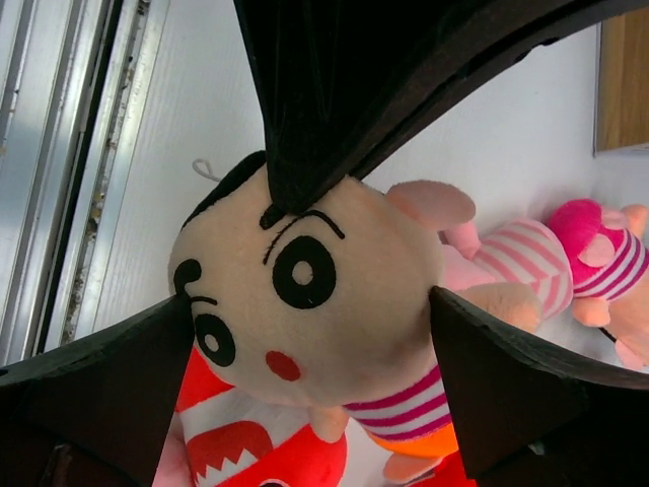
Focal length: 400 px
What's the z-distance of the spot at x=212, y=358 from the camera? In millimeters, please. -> 146
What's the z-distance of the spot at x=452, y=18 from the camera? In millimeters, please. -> 70
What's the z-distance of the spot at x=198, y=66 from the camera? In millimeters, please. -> 314
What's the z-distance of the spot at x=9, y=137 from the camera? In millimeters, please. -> 287
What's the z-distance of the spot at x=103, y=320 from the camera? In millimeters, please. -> 313
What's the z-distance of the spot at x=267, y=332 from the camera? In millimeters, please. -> 133
